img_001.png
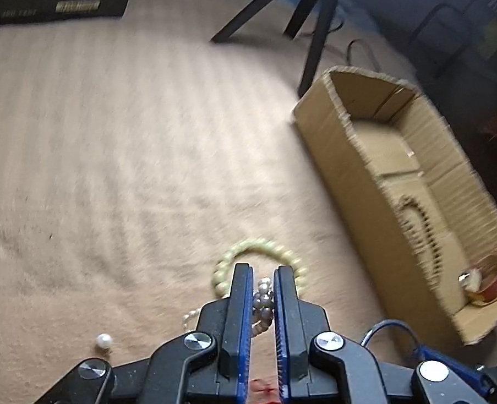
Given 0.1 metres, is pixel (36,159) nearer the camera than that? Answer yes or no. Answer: no
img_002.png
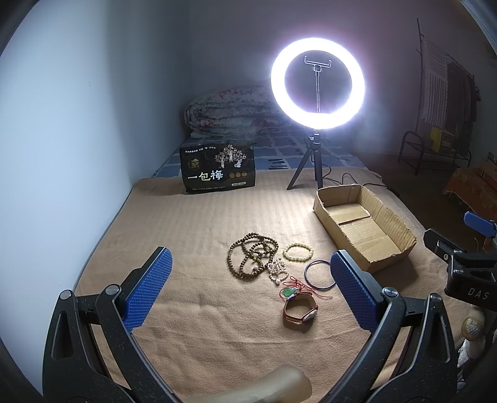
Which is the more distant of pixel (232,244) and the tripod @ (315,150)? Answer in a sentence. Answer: I'd go with the tripod @ (315,150).
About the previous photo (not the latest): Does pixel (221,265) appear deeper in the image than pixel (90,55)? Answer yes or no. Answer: no
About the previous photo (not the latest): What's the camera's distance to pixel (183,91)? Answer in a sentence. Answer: It's about 0.289 metres away.
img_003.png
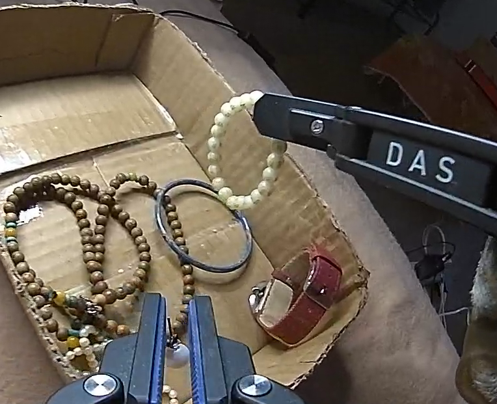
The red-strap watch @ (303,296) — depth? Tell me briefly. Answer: About 0.200 metres.
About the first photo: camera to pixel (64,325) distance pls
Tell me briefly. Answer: Roughly 0.161 metres from the viewpoint.
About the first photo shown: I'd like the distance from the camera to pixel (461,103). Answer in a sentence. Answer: I'd say 1.548 metres.
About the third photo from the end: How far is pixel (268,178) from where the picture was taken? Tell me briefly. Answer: Looks like 0.276 metres.
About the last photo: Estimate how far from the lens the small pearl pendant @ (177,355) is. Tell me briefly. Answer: 0.197 metres from the camera.
